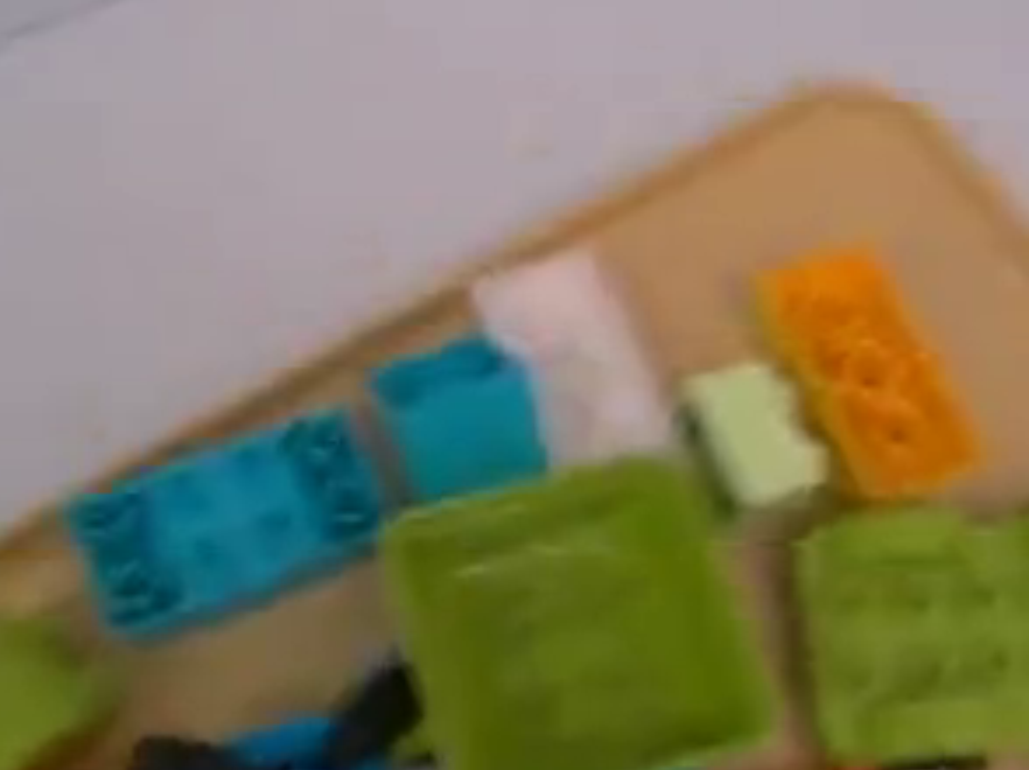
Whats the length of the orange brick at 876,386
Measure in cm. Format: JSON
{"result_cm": 6.5}

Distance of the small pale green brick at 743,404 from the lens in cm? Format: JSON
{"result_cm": 31.2}

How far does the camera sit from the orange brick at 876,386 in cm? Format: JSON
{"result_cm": 33.2}

